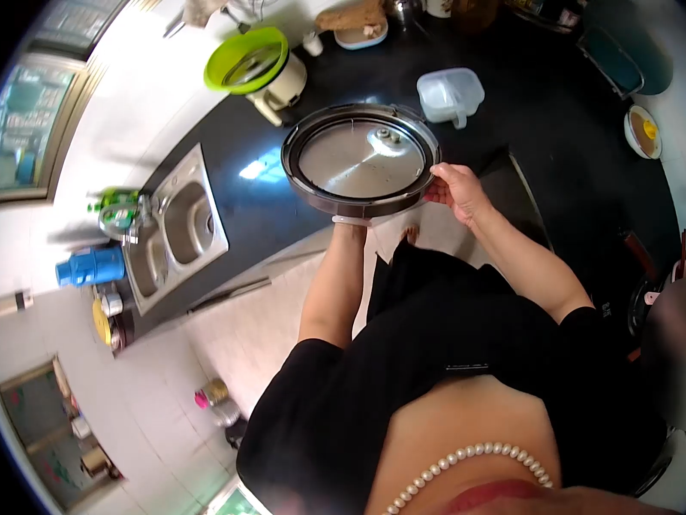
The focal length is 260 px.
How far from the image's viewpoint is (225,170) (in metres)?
0.702

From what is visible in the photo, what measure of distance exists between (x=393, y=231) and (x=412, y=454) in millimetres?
1195

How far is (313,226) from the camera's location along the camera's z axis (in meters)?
0.638

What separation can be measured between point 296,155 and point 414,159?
8.11 inches

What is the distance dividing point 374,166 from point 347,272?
0.187m

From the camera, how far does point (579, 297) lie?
22.8 centimetres

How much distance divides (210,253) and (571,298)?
878 millimetres

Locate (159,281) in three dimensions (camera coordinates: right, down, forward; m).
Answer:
(-0.870, 0.106, 1.016)

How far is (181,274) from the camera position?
2.607ft

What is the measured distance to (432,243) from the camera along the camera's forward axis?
4.043ft

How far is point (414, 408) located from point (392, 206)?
29.1 centimetres

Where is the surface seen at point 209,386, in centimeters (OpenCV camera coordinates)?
(-104.1, 96.8, 164.7)

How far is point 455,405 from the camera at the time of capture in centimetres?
16.0

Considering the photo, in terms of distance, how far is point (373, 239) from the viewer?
1308 mm

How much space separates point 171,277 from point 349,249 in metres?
0.762

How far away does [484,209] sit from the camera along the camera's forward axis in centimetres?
32.3

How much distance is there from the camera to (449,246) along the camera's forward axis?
1.217 meters

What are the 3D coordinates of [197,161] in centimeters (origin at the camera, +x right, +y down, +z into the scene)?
(-49.4, -31.9, 74.2)
